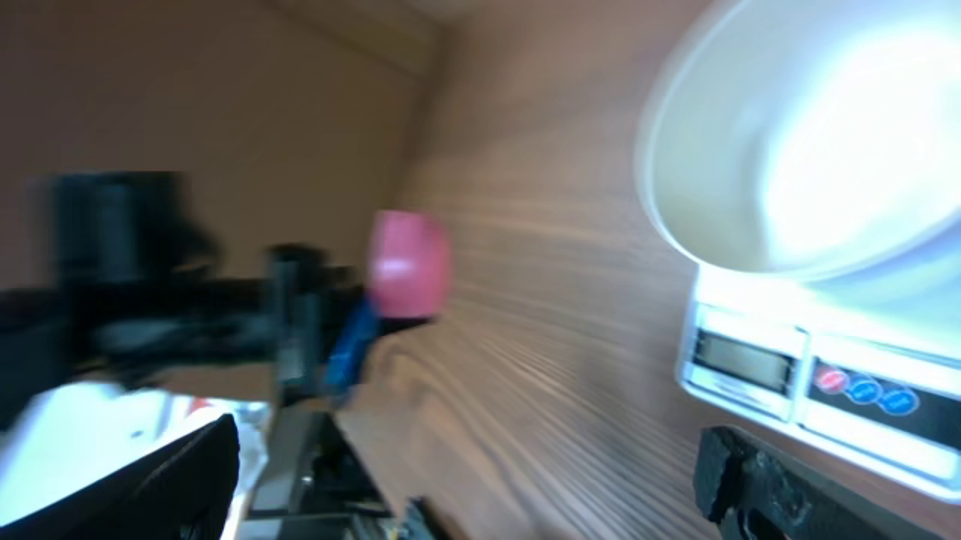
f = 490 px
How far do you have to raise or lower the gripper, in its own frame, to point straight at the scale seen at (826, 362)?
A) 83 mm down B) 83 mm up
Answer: A)
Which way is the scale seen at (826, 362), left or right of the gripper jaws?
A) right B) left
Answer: A)
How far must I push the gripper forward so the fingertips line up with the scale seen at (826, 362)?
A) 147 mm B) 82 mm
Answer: A)
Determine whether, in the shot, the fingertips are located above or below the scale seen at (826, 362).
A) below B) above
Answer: A)
